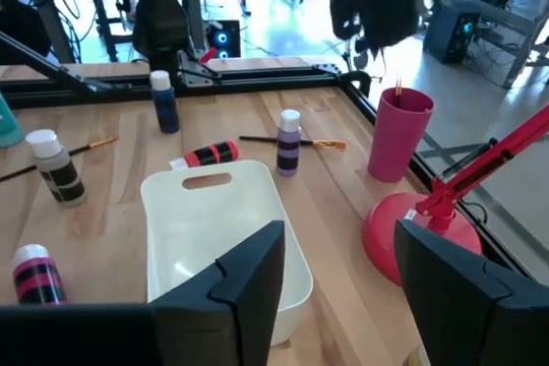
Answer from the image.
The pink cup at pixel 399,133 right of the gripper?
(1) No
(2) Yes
2
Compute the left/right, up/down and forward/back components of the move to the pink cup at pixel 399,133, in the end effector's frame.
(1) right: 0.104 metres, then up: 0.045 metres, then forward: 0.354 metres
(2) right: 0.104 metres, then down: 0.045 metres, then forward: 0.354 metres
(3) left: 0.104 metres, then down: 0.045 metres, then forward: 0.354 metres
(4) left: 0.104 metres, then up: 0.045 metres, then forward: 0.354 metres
2
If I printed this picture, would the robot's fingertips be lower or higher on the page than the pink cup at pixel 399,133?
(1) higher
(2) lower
2
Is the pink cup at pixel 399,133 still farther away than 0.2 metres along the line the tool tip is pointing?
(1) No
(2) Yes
2
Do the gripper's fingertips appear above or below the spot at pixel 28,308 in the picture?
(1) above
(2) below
1
